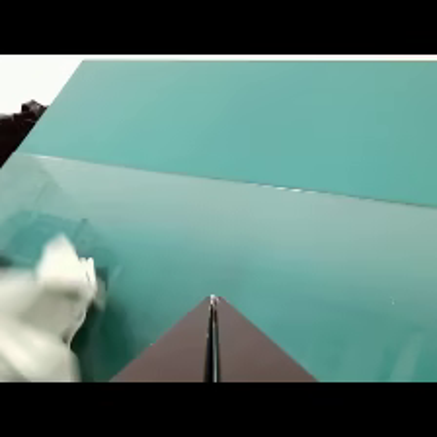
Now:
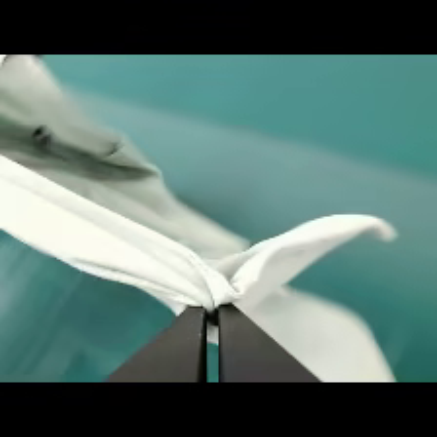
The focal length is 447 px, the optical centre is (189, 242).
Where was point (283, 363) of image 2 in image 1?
on the gripper
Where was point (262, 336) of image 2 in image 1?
on the gripper
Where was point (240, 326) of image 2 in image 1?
on the gripper
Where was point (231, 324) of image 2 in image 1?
on the gripper
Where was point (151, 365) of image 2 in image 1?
on the gripper
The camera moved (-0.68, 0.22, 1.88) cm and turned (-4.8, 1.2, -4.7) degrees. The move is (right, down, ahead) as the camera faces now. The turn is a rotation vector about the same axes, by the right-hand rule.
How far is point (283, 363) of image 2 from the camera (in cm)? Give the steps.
Match in image 1: it moves with the camera, so can't triangulate
Estimated depth ≈ 11.3 cm
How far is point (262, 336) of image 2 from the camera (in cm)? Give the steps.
Match in image 1: it moves with the camera, so can't triangulate
Estimated depth ≈ 13.1 cm
